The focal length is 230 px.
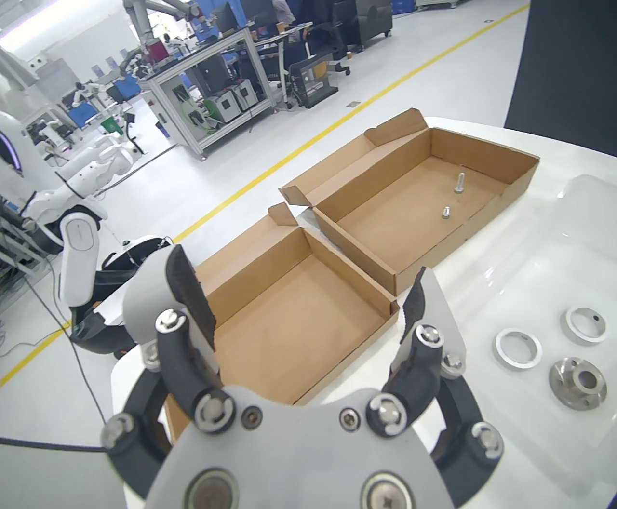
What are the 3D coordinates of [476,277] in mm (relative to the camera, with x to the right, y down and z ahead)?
(260, 29, 332)

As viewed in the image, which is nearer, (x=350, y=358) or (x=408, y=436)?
(x=408, y=436)

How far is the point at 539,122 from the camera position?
0.841 m

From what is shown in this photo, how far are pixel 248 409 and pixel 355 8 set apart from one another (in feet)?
15.985

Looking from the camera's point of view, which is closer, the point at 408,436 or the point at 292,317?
the point at 408,436

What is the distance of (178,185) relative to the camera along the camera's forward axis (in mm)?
2621

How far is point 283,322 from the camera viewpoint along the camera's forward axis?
0.387 meters

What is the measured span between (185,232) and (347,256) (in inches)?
76.20

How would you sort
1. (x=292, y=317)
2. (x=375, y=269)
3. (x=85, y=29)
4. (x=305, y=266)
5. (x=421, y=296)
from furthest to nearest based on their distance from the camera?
(x=85, y=29)
(x=305, y=266)
(x=292, y=317)
(x=375, y=269)
(x=421, y=296)

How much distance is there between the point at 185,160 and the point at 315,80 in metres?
1.947

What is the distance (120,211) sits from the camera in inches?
106.66

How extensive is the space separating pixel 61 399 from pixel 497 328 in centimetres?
227.0

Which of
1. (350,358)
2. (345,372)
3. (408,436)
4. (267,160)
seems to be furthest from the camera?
(267,160)

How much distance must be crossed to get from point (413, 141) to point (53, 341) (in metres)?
2.675

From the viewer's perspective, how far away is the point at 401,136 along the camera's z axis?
552 millimetres

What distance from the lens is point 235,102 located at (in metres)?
2.712

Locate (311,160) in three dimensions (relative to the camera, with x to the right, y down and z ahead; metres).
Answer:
(0.099, -0.879, 2.065)

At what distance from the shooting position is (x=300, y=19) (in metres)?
2.673

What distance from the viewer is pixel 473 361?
27.3 centimetres

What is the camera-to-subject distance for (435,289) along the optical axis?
10.4 centimetres

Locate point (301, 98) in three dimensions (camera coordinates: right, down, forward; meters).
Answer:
(0.009, -1.973, 2.784)

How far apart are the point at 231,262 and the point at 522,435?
0.549m
